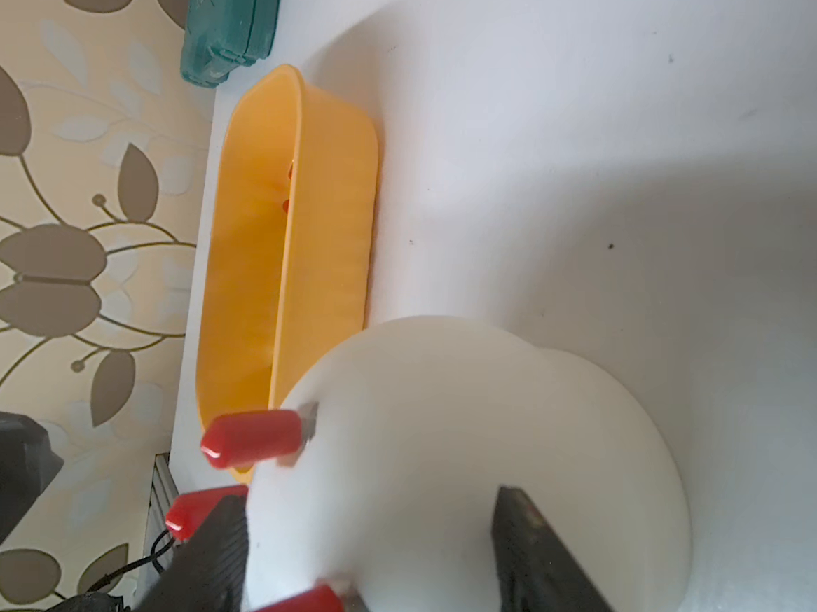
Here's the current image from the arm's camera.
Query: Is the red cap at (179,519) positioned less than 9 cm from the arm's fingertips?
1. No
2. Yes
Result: 2. Yes
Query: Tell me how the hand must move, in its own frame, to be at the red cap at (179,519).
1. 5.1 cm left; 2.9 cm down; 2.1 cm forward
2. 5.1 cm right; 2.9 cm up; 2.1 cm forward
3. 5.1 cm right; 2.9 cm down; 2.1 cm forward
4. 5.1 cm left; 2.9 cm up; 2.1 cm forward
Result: 1. 5.1 cm left; 2.9 cm down; 2.1 cm forward
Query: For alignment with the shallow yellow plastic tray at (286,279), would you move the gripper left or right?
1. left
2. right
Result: 1. left
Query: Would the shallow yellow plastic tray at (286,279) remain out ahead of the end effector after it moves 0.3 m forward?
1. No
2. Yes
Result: 1. No
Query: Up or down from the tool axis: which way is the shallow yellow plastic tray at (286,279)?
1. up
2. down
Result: 2. down
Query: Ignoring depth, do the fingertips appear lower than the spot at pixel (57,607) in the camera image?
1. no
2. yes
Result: 1. no
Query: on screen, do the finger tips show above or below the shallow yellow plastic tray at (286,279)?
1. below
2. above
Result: 1. below
